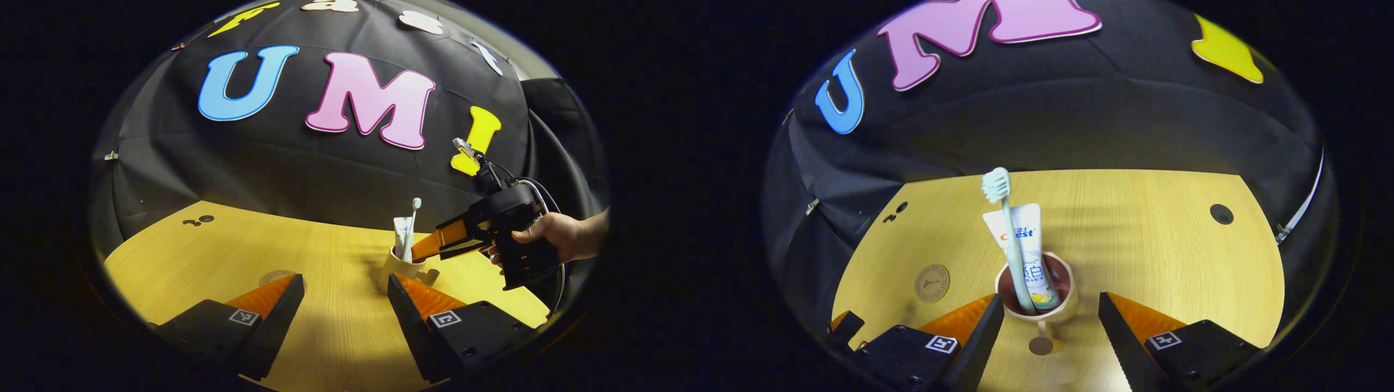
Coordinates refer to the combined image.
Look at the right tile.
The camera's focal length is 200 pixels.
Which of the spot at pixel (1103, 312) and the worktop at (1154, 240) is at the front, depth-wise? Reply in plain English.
Of the spot at pixel (1103, 312) and the worktop at (1154, 240), the camera is closer to the spot at pixel (1103, 312).
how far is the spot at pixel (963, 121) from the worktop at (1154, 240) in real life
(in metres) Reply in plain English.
Measured point to point, the worktop at (1154, 240) and the spot at pixel (963, 121) are 0.434 m apart.
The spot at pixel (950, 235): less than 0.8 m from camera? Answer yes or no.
Yes
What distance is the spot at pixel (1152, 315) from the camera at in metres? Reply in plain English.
Measured from the camera, the spot at pixel (1152, 315) is 0.083 m away.
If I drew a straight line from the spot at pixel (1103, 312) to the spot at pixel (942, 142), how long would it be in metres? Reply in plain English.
distance from the spot at pixel (1103, 312) to the spot at pixel (942, 142) is roughly 0.480 m
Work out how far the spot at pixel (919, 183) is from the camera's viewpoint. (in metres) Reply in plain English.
Looking through the camera, the spot at pixel (919, 183) is about 0.621 m away.
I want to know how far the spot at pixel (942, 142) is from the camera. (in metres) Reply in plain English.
The z-distance from the camera to the spot at pixel (942, 142) is 0.403 m.
